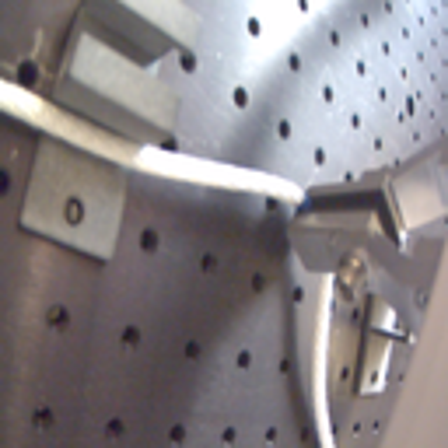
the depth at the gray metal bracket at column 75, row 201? Around 105 mm.
